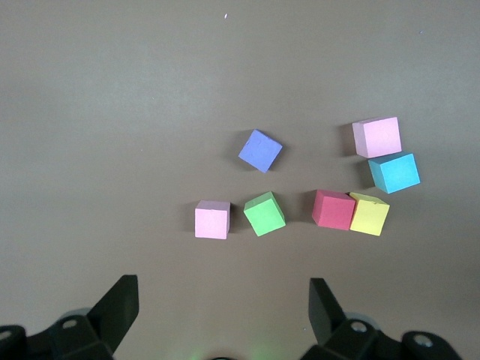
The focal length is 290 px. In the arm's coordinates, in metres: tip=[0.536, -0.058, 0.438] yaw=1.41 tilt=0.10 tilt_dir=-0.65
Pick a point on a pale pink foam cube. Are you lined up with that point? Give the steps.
Pale pink foam cube: pixel (212, 214)
Spot straight below the gripper: (247, 175)
Gap right in the picture ~ -0.066 m
Gap up in the picture ~ -0.065 m
Picture right, in the arm's axes = (cos(yaw), sin(yaw)) = (cos(1.41), sin(1.41)) = (0.160, 0.987)
Picture up, in the arm's axes = (-sin(yaw), cos(yaw)) = (-0.987, 0.160)
Move = gap right * picture right + gap up * picture up = -0.066 * (0.160, 0.987) + (-0.065) * (-0.987, 0.160) = (0.054, -0.076) m
Goal = tip + move = (0.536, -0.058) + (0.054, -0.076) = (0.590, -0.134) m
Length of the move = sqrt(0.054**2 + (-0.076)**2) = 0.093 m
Lined up (within 0.02 m)? 0.093 >= 0.02, so no
